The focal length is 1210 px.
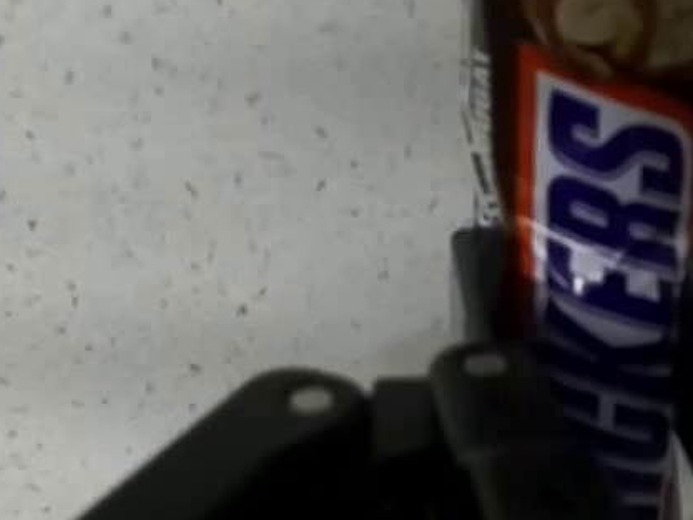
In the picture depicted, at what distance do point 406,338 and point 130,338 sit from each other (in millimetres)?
65

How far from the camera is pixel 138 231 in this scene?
0.273m

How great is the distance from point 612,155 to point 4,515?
8.95 inches

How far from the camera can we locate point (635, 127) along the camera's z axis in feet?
0.446

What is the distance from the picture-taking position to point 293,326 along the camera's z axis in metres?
0.277

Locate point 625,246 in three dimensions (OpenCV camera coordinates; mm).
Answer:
(33, -2, 142)

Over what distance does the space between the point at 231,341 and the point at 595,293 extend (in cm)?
14.8

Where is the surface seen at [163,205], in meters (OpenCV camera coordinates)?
(-0.040, -0.012, 0.268)

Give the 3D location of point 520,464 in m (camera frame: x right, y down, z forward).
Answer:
(0.015, 0.017, 0.104)

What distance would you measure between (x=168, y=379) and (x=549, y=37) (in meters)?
0.175

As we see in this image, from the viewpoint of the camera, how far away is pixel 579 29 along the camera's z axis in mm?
133

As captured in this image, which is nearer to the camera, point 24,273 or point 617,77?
point 617,77

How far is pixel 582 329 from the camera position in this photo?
14.7 centimetres

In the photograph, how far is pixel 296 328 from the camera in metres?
0.277

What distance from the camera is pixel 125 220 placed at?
0.892 ft

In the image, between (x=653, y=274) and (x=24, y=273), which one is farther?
(x=24, y=273)

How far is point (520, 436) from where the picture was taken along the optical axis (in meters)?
0.110

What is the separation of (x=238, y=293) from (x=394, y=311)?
36 millimetres

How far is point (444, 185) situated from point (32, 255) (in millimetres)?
97

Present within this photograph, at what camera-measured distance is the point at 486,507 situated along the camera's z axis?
0.098m
